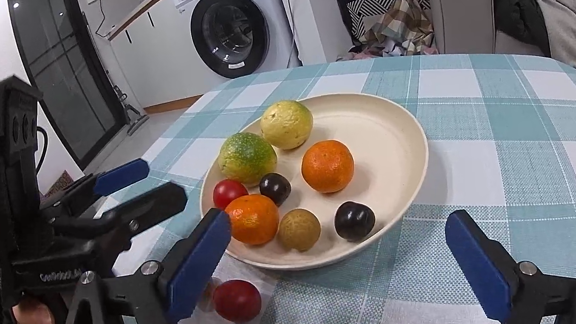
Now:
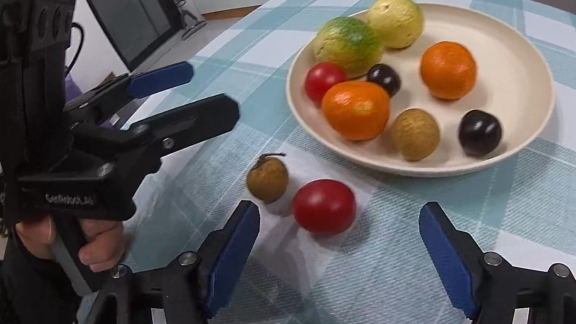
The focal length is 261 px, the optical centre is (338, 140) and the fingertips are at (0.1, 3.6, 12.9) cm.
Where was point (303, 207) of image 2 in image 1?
[220, 302]
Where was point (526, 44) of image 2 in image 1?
[408, 117]
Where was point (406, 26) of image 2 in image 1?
[292, 129]
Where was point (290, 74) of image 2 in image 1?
[202, 190]
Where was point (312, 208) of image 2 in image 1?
[226, 303]
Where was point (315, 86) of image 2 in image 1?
[221, 201]
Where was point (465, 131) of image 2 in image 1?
[340, 222]
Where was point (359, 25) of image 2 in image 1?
[251, 141]
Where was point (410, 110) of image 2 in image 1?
[293, 212]
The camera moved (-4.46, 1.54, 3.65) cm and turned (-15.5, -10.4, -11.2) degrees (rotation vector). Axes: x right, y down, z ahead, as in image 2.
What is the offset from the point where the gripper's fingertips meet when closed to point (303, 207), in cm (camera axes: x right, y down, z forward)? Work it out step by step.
Same point in image 1: (220, 302)
Lens distortion: too large to triangulate
Estimated depth ≈ 12.0 cm
Right of the camera = (x - centre x) · depth / focal length = (303 - 338) · 12.0 / 261 = -1.6 cm
Down from the camera = (y - centre y) · depth / focal length = (207 - 140) · 12.0 / 261 = 3.1 cm
Offset = (right, down, depth) - fingertips = (-1.6, 3.1, 12.0) - (0.1, 3.6, 12.9) = (-1.7, -0.5, -0.9) cm
Would closing now pinch that exact spot? yes
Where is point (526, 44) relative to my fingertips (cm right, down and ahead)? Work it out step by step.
Same point in image 1: (408, 117)
Lens distortion: too large to triangulate
Estimated depth ≈ 15.7 cm
Right of the camera ≈ 15.0 cm
Down from the camera ≈ -7.7 cm
Offset = (right, down, depth) - fingertips = (15.0, -7.7, 15.7) - (0.1, 3.6, 12.9) = (14.9, -11.3, 2.8) cm
Would closing now pinch that exact spot? no
